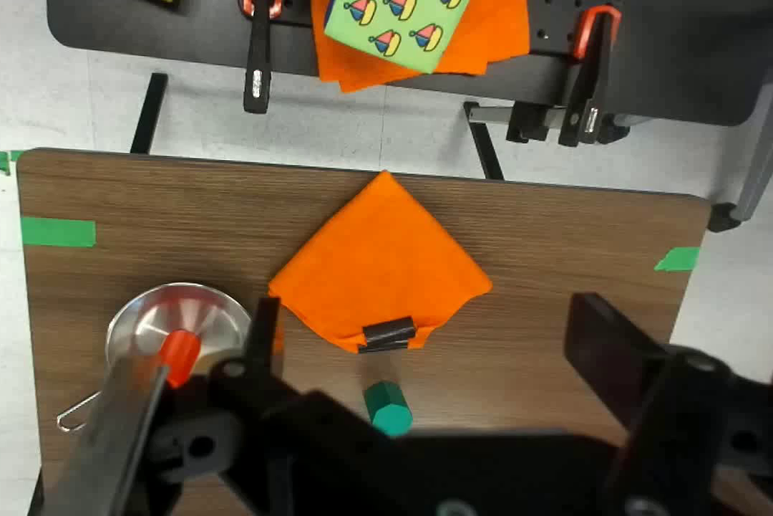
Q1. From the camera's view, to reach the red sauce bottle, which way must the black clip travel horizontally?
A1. left

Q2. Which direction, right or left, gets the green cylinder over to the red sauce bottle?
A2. left

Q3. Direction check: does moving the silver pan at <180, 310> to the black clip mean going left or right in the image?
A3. right

